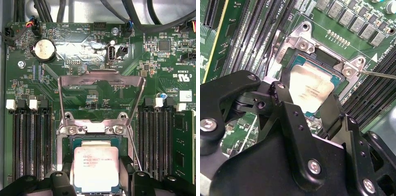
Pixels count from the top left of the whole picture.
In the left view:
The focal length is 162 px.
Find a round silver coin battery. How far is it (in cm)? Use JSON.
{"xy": [45, 49], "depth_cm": 15.8}
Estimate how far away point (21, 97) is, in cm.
16.2
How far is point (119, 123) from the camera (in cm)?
16.1
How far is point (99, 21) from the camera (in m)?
0.180
